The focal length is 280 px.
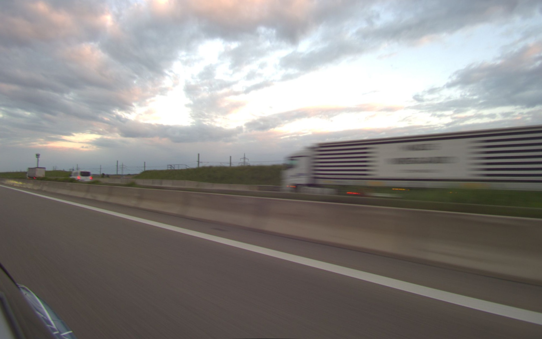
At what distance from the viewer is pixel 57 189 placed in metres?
21.3

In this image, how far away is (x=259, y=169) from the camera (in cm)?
4083

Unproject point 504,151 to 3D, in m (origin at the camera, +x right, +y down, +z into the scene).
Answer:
(11.17, -0.79, 13.26)

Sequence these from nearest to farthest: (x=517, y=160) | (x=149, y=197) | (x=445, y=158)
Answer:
(x=149, y=197), (x=517, y=160), (x=445, y=158)

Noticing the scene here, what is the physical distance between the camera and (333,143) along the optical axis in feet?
63.2

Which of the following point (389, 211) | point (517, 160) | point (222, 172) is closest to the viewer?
point (389, 211)

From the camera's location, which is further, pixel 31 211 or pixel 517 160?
pixel 517 160

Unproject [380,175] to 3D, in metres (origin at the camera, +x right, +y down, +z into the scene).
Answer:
(6.90, 0.43, 17.05)

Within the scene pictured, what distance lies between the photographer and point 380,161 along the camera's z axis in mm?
17005

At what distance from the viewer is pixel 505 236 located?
3944 mm

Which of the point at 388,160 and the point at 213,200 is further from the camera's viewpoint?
the point at 388,160

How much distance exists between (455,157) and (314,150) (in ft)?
28.3

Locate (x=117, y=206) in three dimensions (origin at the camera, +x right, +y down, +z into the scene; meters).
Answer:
(-6.75, 1.66, 12.76)

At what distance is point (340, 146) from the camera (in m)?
18.5

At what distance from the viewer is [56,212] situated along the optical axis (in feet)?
37.1

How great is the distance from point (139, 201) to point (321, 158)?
12442 millimetres

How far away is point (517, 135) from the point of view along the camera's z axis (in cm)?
1299

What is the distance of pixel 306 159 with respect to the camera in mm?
20575

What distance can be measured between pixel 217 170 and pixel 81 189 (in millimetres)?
30315

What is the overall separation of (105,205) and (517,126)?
19.6m

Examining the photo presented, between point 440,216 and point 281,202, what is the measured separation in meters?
3.27

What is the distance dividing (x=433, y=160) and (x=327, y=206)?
12.1 meters
